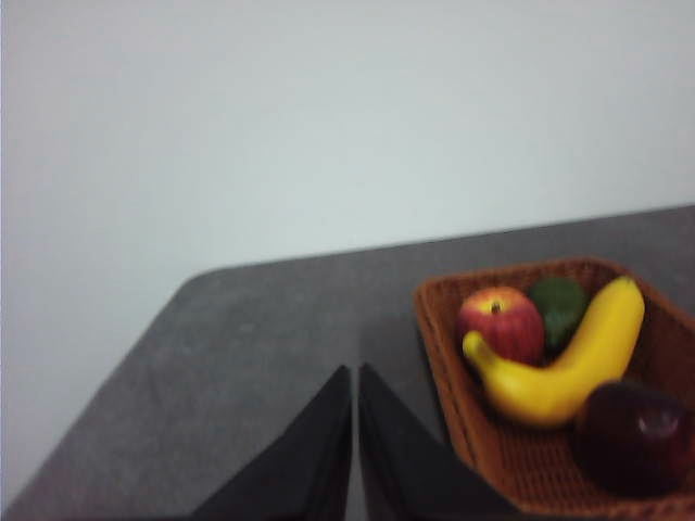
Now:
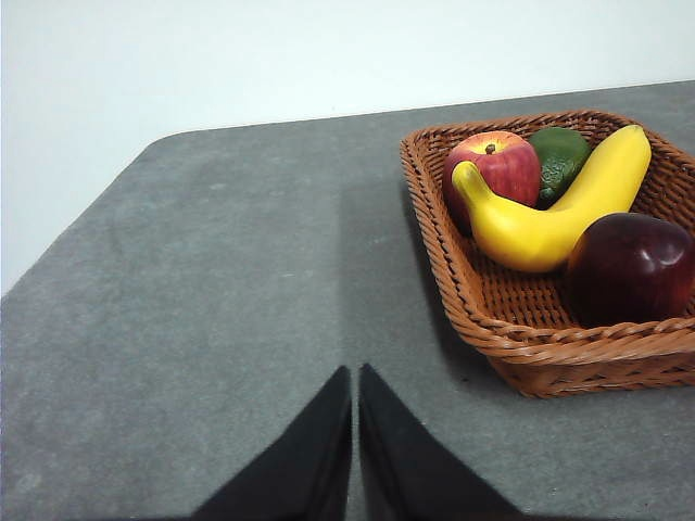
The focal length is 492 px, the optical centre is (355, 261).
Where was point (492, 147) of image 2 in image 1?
[497, 305]
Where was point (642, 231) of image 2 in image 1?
[639, 405]
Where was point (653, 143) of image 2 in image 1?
[646, 295]
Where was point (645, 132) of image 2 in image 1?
[638, 284]
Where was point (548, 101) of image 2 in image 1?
[548, 233]
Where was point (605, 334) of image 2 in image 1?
[611, 515]
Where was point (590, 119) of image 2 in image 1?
[586, 268]
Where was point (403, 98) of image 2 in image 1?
[414, 232]
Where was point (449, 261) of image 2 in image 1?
[464, 430]
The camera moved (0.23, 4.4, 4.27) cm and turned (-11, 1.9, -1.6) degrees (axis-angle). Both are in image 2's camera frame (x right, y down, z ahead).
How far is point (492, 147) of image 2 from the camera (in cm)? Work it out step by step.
Match in image 1: (497, 305)
Lens distortion: small
With the camera's turn undone = (497, 305) rotated by (11, -1.9, 1.6) degrees = (480, 214)
Disparity in y = 214 - 147 = 67 px
Pixels from centre = 214 - 261 = -47 px
Depth = (focal length · move down - pixels from centre · move ahead) / disparity = (492 · 4.4 - (-47) · 4.27) / 67 = (2164.8 - (-200.69)) / 67 = 2365.49 / 67 = 35.3 cm
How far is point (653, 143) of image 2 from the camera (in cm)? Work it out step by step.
Match in image 1: (646, 295)
Lens distortion: small
With the camera's turn undone = (646, 295) rotated by (11, -1.9, 1.6) degrees = (626, 208)
Disparity in y = 208 - 143 = 65 px
Pixels from centre = 208 - 261 = -53 px
Depth = (focal length · move down - pixels from centre · move ahead) / disparity = (492 · 4.4 - (-53) · 4.27) / 65 = (2164.8 - (-226.31)) / 65 = 2391.11 / 65 = 36.8 cm
